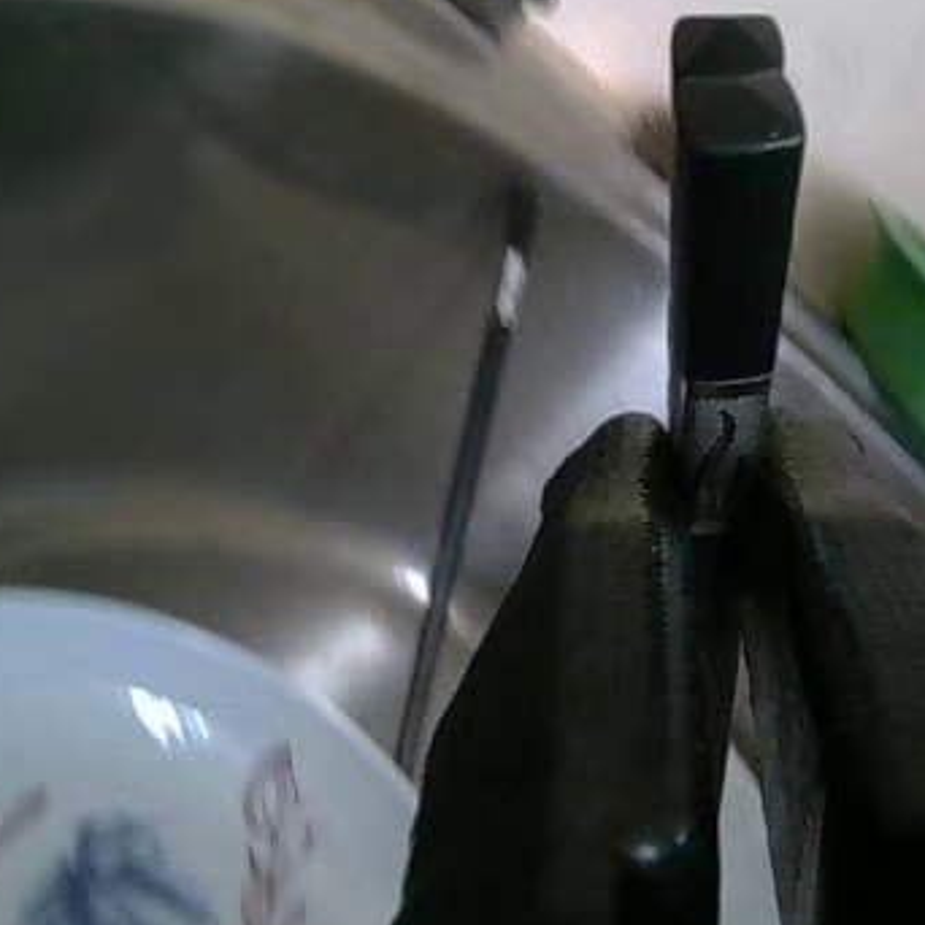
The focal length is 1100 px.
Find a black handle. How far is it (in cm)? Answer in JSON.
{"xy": [737, 109], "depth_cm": 8.1}
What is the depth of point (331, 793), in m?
0.262
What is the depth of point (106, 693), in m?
0.240
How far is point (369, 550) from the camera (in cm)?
32.3
